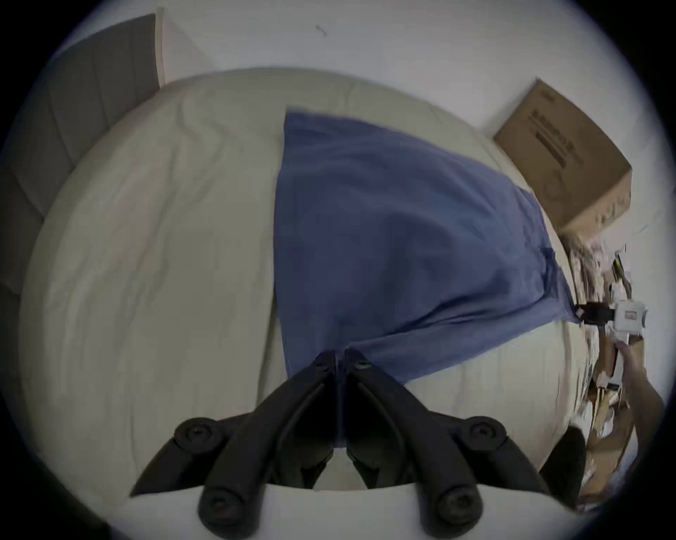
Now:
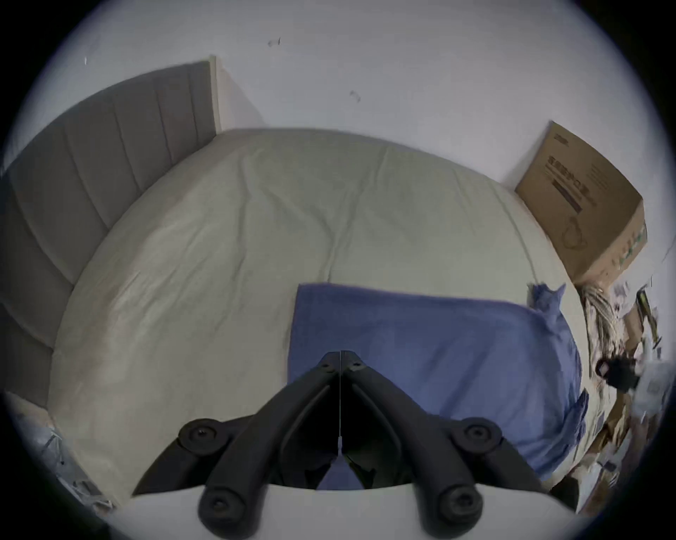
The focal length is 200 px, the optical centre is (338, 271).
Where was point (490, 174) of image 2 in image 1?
[467, 118]
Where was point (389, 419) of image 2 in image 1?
on the gripper
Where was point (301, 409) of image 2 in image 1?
on the gripper
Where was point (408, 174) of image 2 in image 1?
[383, 104]
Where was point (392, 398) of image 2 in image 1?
on the gripper
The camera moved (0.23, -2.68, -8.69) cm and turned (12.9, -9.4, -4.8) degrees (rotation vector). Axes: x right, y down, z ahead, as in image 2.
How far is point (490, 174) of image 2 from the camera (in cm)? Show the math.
Match in image 1: (467, 118)
Lens distortion: too large to triangulate
Depth by eye ≈ 73.1 cm
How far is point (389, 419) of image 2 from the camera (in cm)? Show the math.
Match in image 1: it moves with the camera, so can't triangulate
Depth by eye ≈ 5.5 cm
